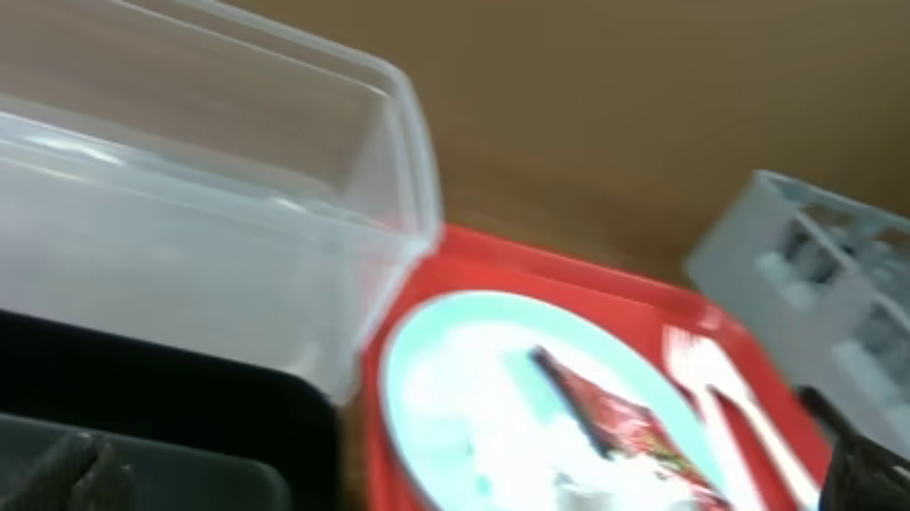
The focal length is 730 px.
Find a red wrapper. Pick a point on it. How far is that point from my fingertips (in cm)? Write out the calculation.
Where the fingertips would meet: at (470, 472), depth ≈ 9.5 cm
Red wrapper: at (621, 425), depth ≈ 37.3 cm
Forward = object depth - fingertip depth = 37.3 - 9.5 = 27.8 cm
Right of the fingertips ≈ 7.5 cm
Down from the fingertips ≈ 7.4 cm
Straight-line distance = sqrt(forward^2 + right^2 + down^2) = sqrt(27.8^2 + 7.5^2 + 7.4^2) = 29.7 cm
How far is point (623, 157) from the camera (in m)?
0.701
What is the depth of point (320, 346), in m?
0.298
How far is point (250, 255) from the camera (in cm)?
26.2
